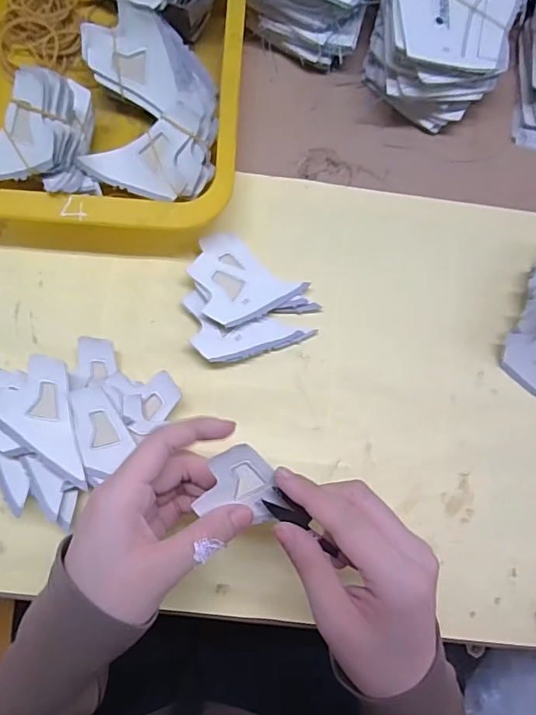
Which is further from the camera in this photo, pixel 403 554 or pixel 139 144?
pixel 139 144

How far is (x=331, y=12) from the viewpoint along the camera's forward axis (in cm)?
37.4

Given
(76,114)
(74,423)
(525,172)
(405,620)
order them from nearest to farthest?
(405,620) < (74,423) < (76,114) < (525,172)

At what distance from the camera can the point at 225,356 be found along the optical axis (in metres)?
0.34

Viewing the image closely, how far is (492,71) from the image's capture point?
0.37 meters

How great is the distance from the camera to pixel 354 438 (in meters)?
0.35

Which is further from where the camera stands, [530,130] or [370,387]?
[530,130]

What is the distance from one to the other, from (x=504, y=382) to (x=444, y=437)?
0.06 m

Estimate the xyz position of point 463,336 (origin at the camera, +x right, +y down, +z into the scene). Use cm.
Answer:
(14.4, -1.4, 38.0)

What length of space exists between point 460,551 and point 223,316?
0.23 meters

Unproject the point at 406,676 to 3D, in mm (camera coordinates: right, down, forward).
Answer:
(68, 157, 236)

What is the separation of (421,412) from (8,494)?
0.934 feet

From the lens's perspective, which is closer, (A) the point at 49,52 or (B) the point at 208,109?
(B) the point at 208,109

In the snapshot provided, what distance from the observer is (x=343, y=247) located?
381 millimetres

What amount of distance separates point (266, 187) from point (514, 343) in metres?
0.21

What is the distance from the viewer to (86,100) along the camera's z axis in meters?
0.35

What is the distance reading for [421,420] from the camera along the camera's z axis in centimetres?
36.0

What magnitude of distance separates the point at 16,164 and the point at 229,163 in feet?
0.46

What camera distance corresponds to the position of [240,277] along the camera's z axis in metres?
0.36

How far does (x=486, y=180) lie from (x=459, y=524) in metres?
0.26

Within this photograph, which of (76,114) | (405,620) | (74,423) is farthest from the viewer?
(76,114)

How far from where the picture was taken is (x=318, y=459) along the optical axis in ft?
1.15

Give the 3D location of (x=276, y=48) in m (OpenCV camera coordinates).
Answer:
(0.005, -0.232, 0.402)
